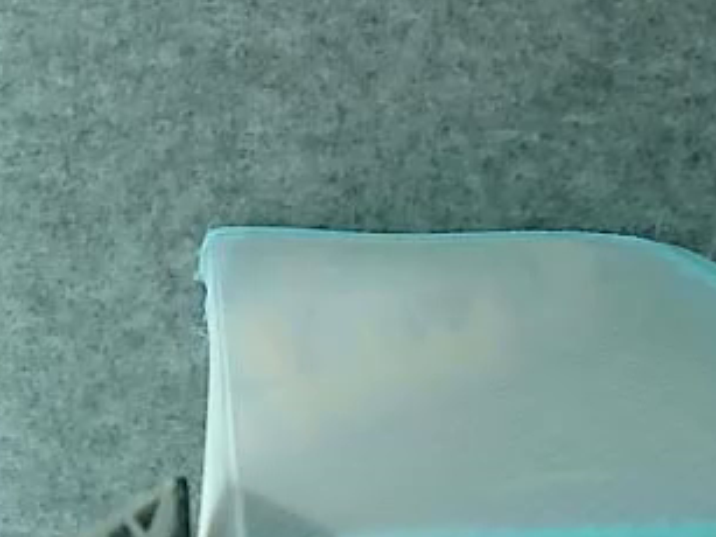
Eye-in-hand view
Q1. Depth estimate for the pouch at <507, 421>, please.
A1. about 0.235 metres

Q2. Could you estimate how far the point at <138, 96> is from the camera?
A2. about 0.281 metres

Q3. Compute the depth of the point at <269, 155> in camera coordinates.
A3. about 0.278 metres

